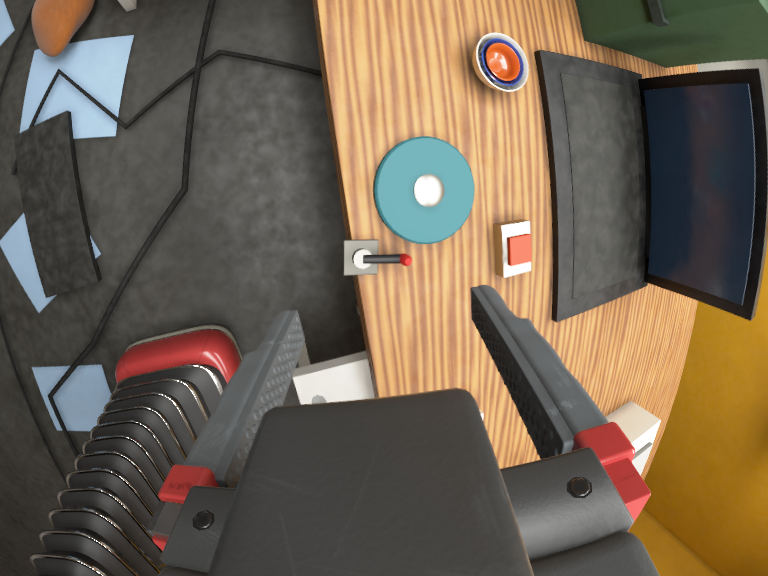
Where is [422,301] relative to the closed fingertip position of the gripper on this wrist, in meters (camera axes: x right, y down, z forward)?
(0.075, 0.014, 0.539)

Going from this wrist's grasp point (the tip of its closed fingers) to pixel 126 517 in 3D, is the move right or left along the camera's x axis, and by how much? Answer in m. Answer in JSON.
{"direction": "left", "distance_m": 0.603}

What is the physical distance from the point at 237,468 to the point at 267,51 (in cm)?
145.7

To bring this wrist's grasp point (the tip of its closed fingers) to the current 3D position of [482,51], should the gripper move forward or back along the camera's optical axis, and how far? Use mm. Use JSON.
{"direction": "forward", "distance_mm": 384}

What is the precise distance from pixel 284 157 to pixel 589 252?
1.073 m

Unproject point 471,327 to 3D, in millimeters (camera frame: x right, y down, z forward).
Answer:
(189, 85, 761)

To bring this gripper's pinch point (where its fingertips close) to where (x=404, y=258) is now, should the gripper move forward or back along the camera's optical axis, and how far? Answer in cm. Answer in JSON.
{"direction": "forward", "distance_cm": 44.9}

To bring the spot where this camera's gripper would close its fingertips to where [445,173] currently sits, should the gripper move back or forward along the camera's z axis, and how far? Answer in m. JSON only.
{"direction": "forward", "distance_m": 0.465}

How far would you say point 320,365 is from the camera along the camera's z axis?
1014 millimetres

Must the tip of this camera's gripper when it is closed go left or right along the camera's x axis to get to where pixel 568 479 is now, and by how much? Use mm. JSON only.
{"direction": "right", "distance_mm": 31}

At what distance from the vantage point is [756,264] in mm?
524

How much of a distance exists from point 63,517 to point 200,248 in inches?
40.68

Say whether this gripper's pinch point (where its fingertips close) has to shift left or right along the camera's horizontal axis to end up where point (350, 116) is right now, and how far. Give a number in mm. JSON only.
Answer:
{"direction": "left", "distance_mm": 58}

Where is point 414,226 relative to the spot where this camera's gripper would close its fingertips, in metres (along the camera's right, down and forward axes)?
(0.054, -0.123, 0.475)

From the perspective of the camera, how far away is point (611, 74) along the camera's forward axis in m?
0.681

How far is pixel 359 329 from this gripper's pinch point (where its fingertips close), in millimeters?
1384

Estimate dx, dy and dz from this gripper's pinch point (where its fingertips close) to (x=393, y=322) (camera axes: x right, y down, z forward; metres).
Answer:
(0.018, 0.055, 0.533)

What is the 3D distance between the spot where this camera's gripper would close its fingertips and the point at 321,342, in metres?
1.377

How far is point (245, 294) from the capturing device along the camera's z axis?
4.433 ft

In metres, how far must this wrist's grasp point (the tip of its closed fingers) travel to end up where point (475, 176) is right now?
0.580
